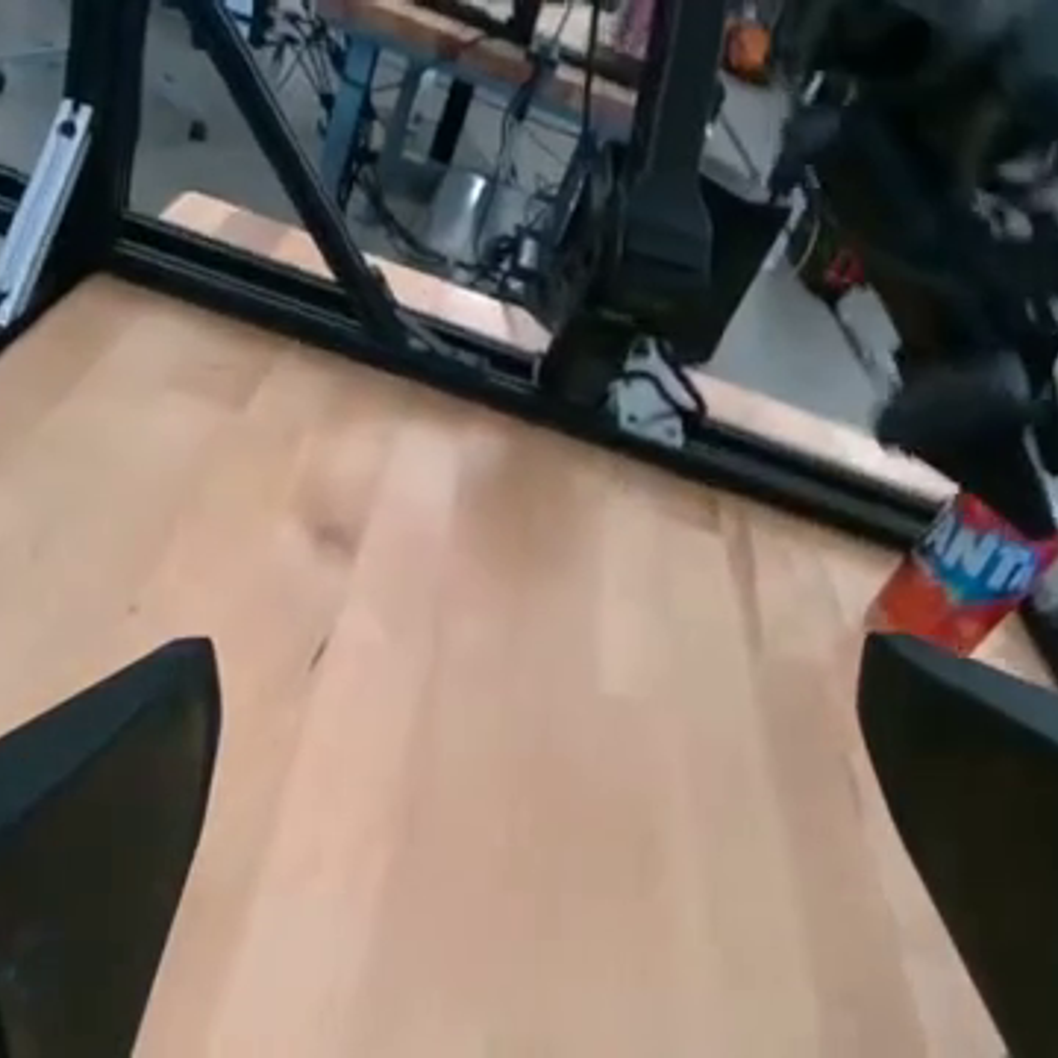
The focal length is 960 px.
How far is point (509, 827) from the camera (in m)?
0.407
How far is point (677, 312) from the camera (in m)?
0.642
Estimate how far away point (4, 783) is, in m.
0.072
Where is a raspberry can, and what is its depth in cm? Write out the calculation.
Pixel: (974, 568)
Opposite edges: (922, 545), (1007, 612)
Span in pixels = √((1007 − 922)² + (612 − 545)²) = 108 px
Real span ≈ 6.0 cm
Distance from the camera = focal length × real span ÷ span in pixels = 960 × 6.0 ÷ 108 = 53.3 cm
